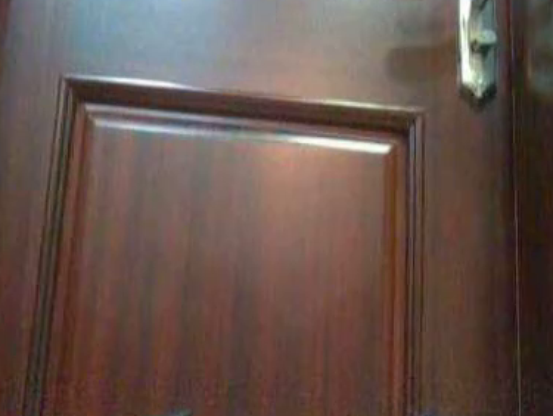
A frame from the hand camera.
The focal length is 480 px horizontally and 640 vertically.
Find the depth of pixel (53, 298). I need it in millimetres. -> 541 millimetres.
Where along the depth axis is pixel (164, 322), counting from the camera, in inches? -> Roughly 21.3 inches from the viewpoint.
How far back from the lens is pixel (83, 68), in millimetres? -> 596 millimetres from the camera.
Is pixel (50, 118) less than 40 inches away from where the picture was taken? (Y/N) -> Y
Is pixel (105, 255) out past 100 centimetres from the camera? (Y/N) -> N
